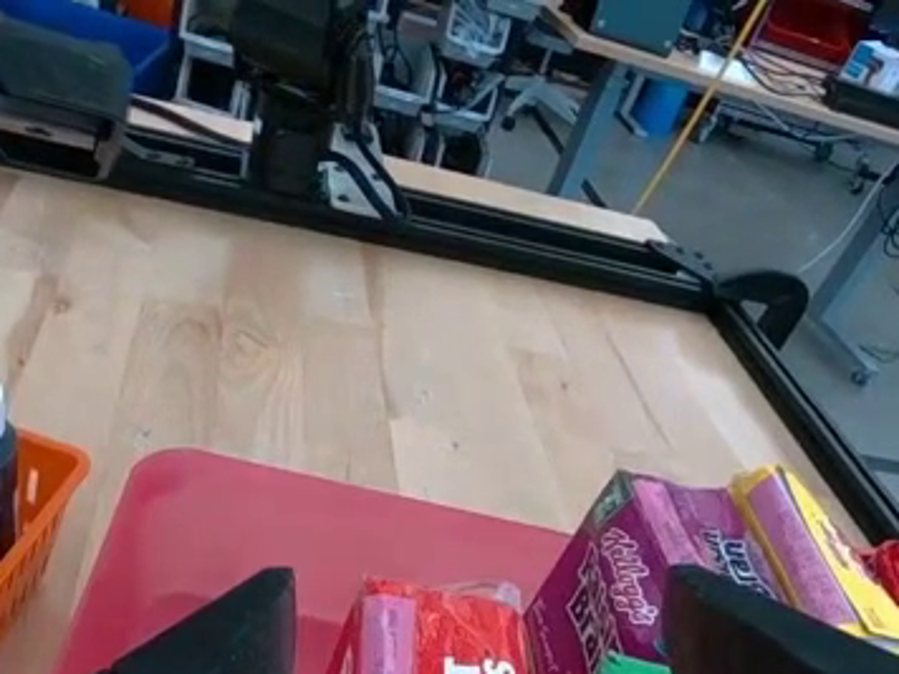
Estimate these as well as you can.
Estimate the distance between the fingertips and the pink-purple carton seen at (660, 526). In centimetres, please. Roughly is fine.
approx. 15 cm
